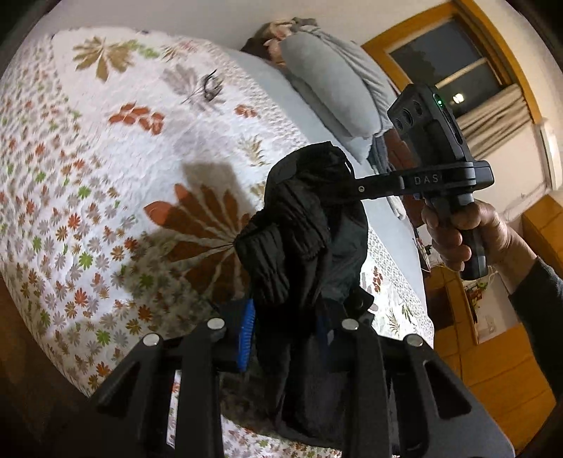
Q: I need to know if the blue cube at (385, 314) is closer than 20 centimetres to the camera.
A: blue cube not found
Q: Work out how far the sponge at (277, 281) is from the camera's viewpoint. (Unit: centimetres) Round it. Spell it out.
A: sponge not visible
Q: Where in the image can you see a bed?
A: (105, 148)
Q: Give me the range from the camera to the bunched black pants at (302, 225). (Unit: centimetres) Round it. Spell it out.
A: twelve centimetres
